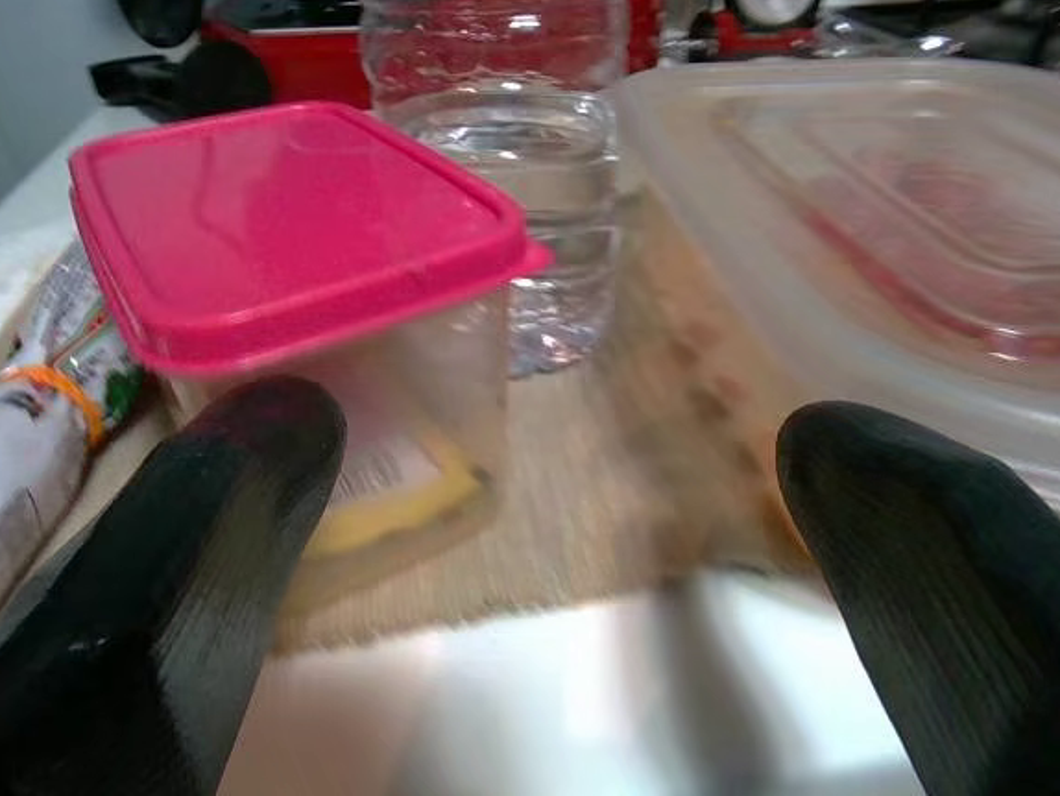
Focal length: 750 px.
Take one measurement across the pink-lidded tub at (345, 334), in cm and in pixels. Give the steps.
Physical span ≈ 9.9 cm
Edges: (266, 109), (414, 527)
Apparent span = sqrt((414 - 266)^2 + (527 - 109)^2) = 443 px
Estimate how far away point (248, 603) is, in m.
0.07
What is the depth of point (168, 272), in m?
0.11
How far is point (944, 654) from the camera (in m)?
0.07
